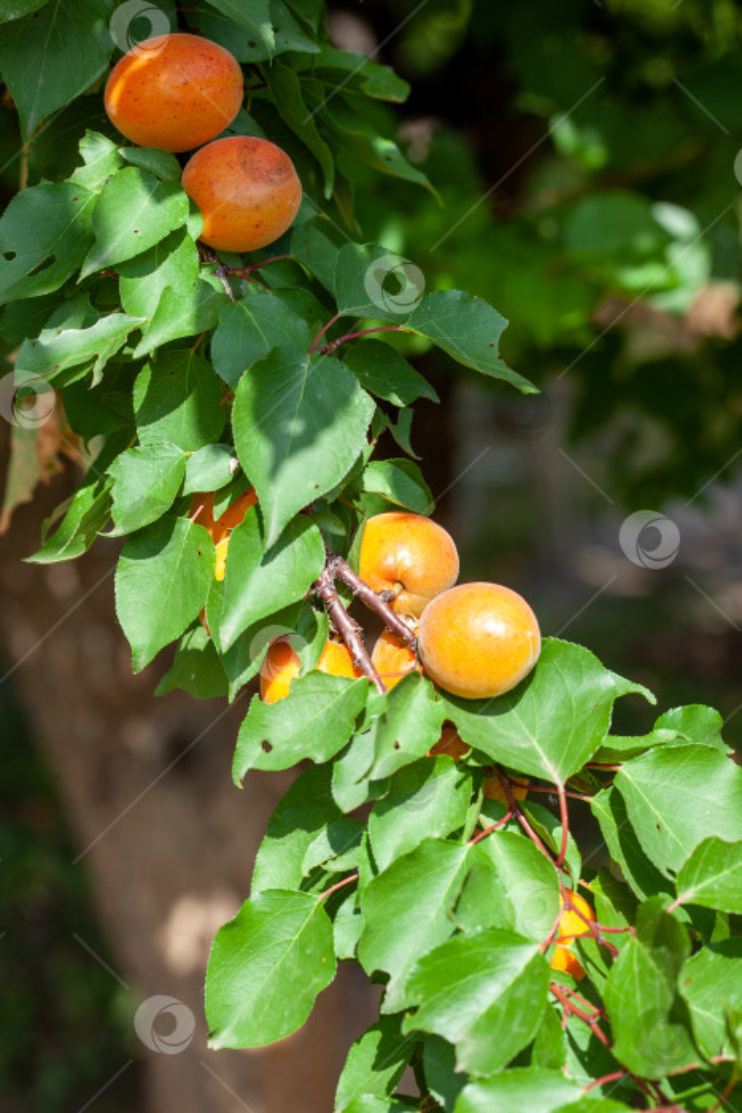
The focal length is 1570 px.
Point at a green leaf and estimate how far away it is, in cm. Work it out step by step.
Pixel: (545, 714)
Edge pixels: (466, 741), (637, 684)
Size in the image = √((637 − 466)² + (741 − 684)²) = 180 px
True size ≈ 6.0 cm
Depth = focal length × true size ÷ size in the image = 1570 × 6.0 ÷ 180 = 52.3 cm
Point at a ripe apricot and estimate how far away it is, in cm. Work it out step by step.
Pixel: (173, 93)
Edge pixels: (105, 105), (240, 78)
Size in the image = √((240 − 105)² + (105 − 78)²) = 138 px
True size ≈ 4.9 cm
Depth = focal length × true size ÷ size in the image = 1570 × 4.9 ÷ 138 = 55.7 cm
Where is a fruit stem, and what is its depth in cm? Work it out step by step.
Pixel: (345, 625)
Edge pixels: (321, 573), (382, 694)
Size in the image = √((382 − 321)² + (694 − 573)²) = 136 px
True size ≈ 4.5 cm
Depth = focal length × true size ÷ size in the image = 1570 × 4.5 ÷ 136 = 51.9 cm
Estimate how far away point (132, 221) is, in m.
0.534
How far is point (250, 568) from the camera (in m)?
0.503
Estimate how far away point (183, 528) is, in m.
0.538
